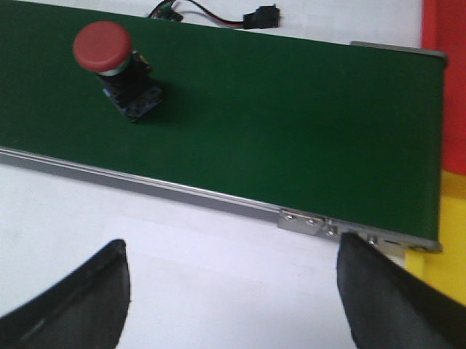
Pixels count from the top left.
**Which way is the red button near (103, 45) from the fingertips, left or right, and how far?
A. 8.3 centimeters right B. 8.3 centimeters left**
B

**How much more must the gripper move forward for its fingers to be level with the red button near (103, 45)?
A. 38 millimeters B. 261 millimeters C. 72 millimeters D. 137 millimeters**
D

